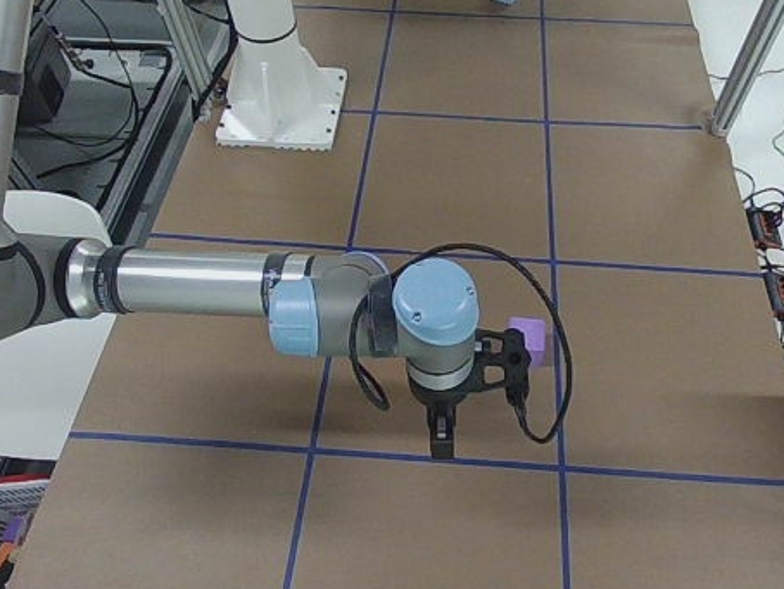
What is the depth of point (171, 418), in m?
1.049
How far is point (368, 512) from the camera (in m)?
0.966
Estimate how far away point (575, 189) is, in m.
1.343
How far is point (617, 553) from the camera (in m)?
0.932
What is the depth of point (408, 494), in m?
0.977
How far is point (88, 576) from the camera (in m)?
0.914
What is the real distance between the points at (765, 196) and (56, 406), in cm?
170.3
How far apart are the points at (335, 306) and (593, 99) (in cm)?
112.4
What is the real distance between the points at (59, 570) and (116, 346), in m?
0.363
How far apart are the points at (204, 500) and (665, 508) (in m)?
0.703
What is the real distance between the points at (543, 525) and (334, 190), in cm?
77.1
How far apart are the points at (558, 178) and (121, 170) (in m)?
1.717
